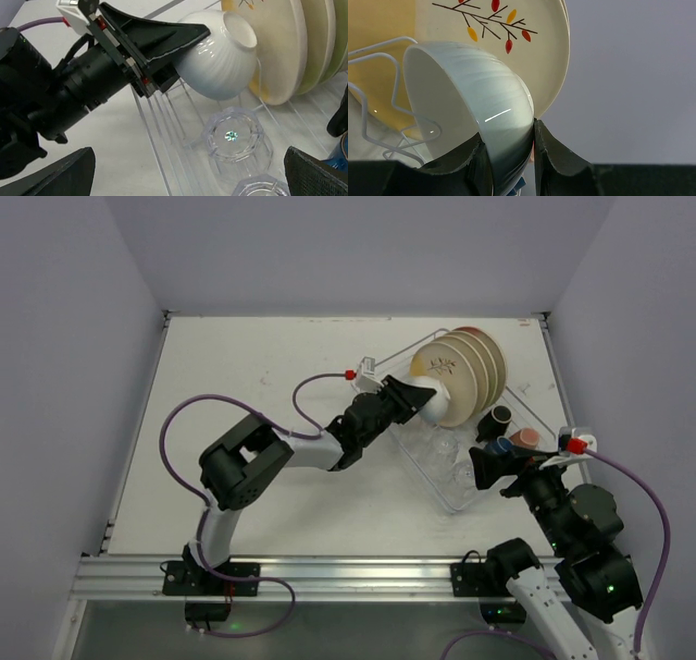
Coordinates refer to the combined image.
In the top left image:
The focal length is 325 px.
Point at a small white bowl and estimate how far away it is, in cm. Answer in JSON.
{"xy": [218, 62], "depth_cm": 35.4}
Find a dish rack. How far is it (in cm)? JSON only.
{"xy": [167, 148], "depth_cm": 49.4}
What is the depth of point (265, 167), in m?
0.36
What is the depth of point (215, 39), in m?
0.35
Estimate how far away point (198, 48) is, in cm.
35.2
